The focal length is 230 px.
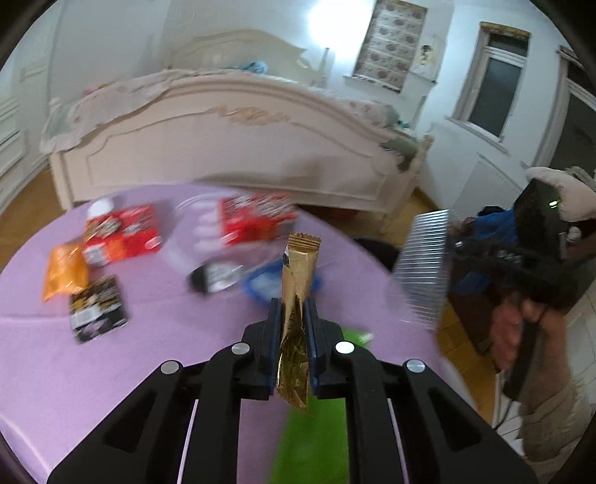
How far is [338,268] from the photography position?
26.7cm

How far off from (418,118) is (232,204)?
271.8 centimetres

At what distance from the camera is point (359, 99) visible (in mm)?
942

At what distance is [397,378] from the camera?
67 millimetres

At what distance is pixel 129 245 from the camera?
0.19 meters

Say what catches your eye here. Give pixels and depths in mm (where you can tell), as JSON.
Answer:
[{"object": "green sheet", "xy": [313, 428], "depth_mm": 133}, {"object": "gold foil wrapper", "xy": [298, 283]}, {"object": "black packet", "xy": [98, 308]}, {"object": "cream bed", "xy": [224, 142], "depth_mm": 834}, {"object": "blue wrapper", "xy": [263, 285], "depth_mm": 197}, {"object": "orange packet", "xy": [63, 270]}]

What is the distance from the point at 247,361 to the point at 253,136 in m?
0.93

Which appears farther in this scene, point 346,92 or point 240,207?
point 346,92

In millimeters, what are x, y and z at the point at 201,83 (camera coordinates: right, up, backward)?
(-326, 589, -612)

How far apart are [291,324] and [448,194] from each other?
2.27m

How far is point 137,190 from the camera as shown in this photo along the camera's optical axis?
0.28 metres

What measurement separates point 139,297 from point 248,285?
10.8 centimetres

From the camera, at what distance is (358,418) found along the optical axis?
0.152ft

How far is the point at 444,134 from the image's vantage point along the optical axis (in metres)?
1.73

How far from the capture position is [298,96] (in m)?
0.74

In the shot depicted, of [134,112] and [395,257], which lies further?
[134,112]

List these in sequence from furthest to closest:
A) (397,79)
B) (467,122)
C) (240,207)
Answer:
1. (397,79)
2. (467,122)
3. (240,207)

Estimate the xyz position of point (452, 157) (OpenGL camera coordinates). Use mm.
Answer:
(1521, 877, -1682)
